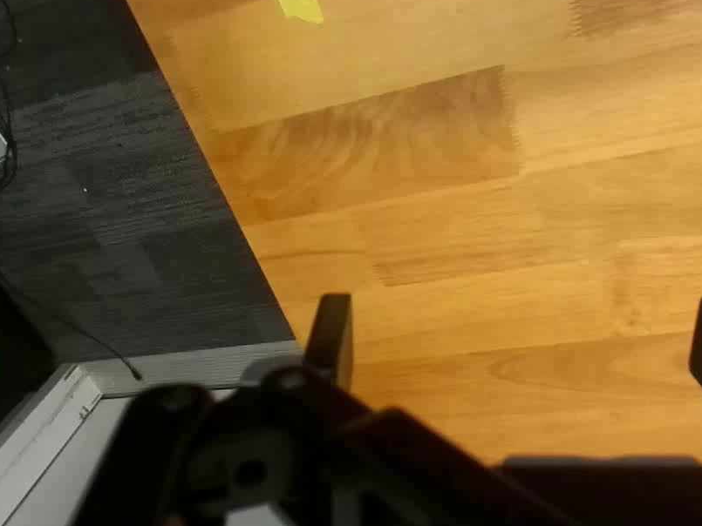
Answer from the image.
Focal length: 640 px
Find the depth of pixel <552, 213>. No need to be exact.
43 cm.
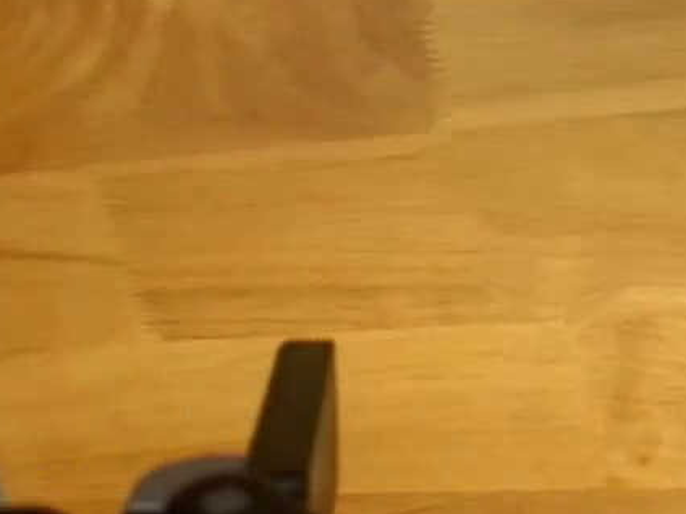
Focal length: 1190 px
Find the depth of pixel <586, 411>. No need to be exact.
43 cm.
